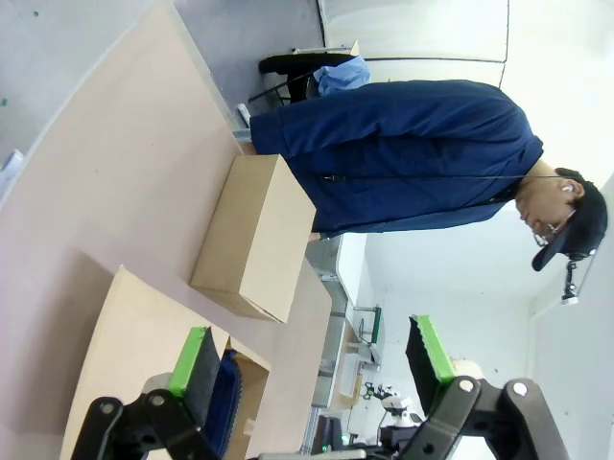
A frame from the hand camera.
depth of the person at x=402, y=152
72.4 centimeters
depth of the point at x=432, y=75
325.1 centimeters
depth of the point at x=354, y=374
247.1 centimeters
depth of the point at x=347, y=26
308.7 centimeters
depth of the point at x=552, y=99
276.3 centimeters
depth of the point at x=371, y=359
270.4 centimeters
